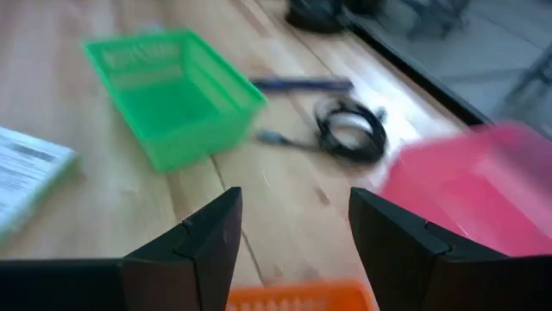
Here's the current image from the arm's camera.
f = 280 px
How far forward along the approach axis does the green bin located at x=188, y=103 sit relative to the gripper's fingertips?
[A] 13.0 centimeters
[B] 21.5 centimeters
B
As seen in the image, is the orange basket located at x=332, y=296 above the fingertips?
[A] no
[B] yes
A
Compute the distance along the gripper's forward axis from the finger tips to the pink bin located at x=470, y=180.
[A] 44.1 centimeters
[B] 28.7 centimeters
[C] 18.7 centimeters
C
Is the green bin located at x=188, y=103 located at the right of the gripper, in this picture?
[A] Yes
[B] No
B
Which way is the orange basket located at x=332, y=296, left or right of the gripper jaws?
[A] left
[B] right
B
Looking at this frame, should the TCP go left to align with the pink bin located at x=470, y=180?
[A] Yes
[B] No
B
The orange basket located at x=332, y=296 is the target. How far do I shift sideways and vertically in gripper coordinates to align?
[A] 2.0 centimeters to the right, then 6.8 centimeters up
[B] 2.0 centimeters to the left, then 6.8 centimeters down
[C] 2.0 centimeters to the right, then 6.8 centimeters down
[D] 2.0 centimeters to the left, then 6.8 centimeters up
C
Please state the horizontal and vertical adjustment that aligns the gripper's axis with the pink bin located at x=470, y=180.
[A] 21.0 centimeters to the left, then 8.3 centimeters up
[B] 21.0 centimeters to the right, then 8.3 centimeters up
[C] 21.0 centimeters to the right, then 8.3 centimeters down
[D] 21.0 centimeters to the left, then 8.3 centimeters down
C
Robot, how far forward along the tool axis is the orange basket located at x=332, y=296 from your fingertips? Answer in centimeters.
1.6 centimeters
